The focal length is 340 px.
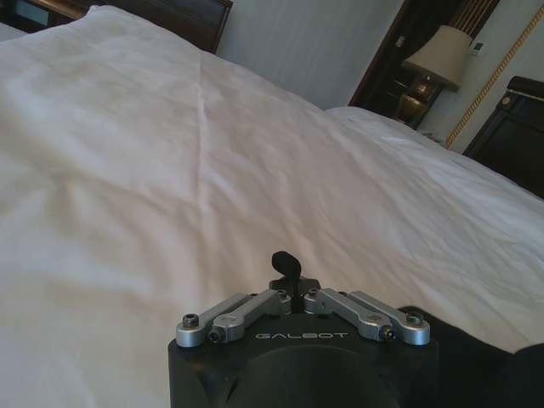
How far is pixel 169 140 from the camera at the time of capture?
14.51 inches

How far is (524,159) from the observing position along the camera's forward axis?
1832mm

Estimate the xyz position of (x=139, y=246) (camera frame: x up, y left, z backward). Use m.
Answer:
(-0.024, 0.088, -0.219)

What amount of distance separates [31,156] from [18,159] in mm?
12

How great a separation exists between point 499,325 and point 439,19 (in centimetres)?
359.8

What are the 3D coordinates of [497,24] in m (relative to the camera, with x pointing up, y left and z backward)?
(1.248, -1.509, -2.246)

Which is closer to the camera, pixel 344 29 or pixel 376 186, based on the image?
pixel 376 186

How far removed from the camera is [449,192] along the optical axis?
94.7 centimetres

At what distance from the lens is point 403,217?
0.58 metres

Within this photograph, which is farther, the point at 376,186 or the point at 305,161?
the point at 376,186

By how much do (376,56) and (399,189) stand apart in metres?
3.18

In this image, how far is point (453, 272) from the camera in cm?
47.8

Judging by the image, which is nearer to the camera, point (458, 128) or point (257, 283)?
point (257, 283)

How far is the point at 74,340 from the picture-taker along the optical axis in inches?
5.94

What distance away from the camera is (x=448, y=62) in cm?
217.9

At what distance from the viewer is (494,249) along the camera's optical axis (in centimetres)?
67.4

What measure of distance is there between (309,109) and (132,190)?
3.403ft

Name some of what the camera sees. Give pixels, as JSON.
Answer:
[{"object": "black shirt", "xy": [480, 344]}]
